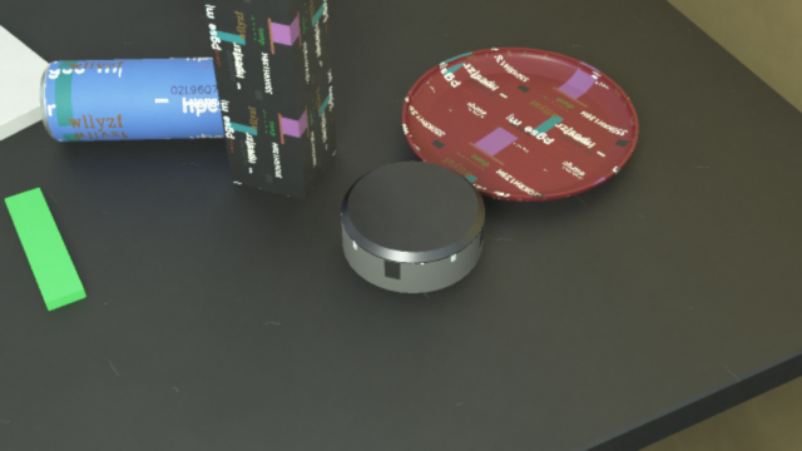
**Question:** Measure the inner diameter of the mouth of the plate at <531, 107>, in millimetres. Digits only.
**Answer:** 154

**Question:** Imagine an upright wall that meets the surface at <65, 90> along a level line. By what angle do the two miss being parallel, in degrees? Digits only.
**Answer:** 53

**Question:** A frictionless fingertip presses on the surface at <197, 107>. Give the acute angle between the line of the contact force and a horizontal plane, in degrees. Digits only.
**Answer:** 25

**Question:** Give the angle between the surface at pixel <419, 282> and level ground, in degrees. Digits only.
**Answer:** 90

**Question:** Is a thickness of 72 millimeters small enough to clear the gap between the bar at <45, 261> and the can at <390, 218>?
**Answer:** Yes

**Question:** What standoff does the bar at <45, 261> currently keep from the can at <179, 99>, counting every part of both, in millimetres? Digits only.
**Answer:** 40

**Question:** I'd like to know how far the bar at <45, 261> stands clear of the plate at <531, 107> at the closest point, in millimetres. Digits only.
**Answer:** 223

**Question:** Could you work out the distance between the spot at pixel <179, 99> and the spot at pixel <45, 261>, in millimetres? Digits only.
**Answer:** 133

